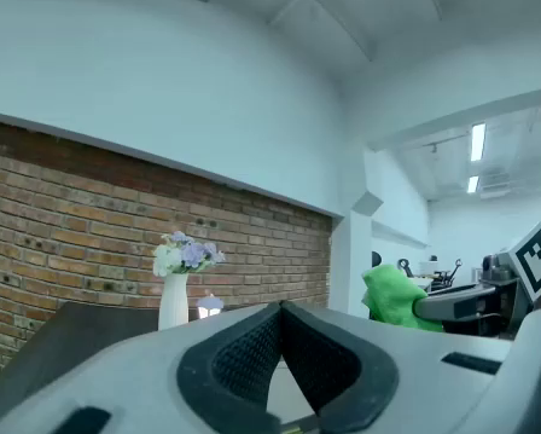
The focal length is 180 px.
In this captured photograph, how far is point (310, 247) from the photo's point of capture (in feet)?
4.472

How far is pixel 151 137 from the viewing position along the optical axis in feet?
2.150

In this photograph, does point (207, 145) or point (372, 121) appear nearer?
point (207, 145)

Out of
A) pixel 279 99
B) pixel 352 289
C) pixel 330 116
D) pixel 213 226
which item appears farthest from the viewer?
pixel 330 116

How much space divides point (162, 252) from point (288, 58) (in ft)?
5.741

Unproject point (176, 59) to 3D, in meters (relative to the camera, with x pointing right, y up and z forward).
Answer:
(-0.498, 0.828, 0.719)

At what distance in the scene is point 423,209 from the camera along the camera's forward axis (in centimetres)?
364.3

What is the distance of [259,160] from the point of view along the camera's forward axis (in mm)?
986

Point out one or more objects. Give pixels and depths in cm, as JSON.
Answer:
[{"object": "cloth", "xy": [395, 295], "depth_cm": 20.1}]

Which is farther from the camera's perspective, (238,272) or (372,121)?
(372,121)

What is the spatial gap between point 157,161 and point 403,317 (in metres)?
0.939

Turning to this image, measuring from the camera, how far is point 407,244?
2.986 metres

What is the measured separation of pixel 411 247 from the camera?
123.16 inches

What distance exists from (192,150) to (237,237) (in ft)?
1.684

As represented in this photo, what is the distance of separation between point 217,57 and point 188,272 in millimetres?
1194

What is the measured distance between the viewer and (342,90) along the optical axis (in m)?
1.733

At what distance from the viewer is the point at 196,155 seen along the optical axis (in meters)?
0.773

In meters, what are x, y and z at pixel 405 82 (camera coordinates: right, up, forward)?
(1.207, 1.198, 1.178)
